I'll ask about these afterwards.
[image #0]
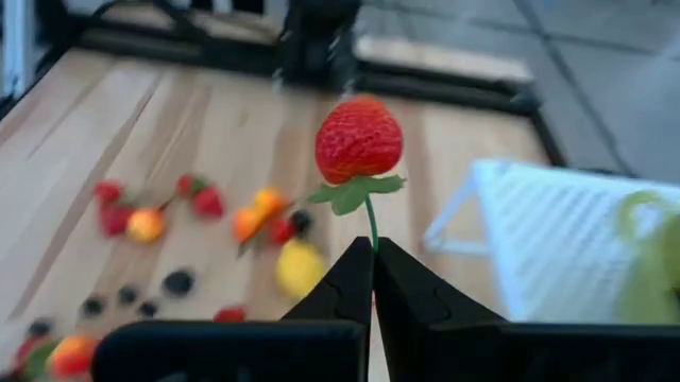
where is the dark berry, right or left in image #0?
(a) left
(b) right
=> (a)
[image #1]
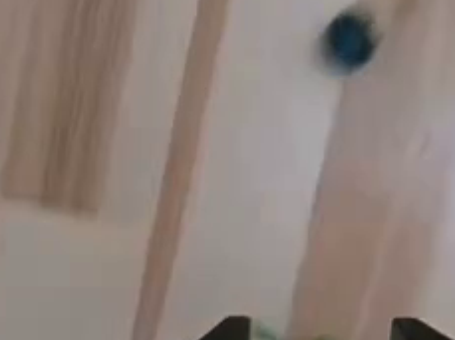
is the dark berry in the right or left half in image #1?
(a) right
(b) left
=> (a)
